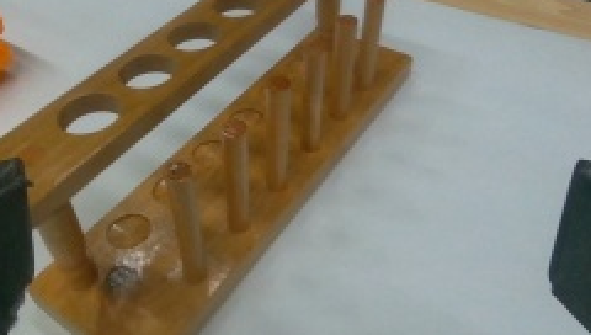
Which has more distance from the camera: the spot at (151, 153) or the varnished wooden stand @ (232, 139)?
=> the spot at (151, 153)
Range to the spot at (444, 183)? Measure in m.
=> 0.277 m
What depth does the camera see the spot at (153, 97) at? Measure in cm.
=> 18.8 cm
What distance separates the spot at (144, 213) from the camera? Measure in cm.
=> 24.1 cm
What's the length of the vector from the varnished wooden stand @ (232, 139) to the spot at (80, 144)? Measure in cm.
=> 5.4 cm
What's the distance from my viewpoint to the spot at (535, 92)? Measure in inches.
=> 13.1 in
